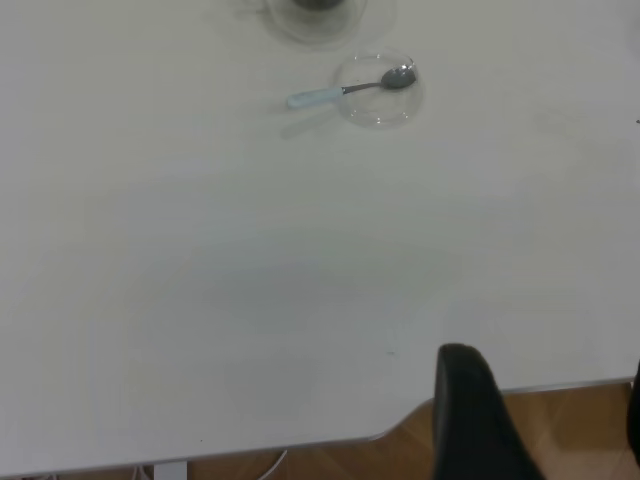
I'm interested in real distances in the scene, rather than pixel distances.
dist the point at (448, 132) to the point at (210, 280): 0.256 m.
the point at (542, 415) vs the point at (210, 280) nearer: The point at (210, 280).
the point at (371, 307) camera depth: 0.493 m.
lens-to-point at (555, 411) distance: 1.337 m.
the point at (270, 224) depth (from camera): 0.519 m.
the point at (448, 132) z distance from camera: 0.567 m.
